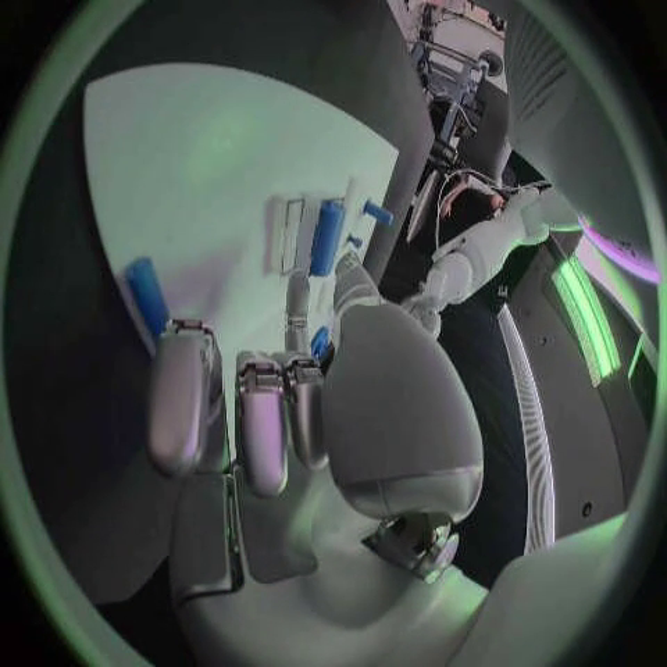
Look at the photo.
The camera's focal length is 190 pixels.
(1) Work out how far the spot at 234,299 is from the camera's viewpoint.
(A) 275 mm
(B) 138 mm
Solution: (B)
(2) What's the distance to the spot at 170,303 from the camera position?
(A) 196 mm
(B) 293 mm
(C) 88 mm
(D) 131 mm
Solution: (C)
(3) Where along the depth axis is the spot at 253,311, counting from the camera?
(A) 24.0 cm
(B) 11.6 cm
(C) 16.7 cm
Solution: (C)
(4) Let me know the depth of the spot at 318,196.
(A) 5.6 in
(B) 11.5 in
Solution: (A)
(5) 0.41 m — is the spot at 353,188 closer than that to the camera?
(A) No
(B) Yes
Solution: (B)
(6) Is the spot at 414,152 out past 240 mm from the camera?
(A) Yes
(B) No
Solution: (A)
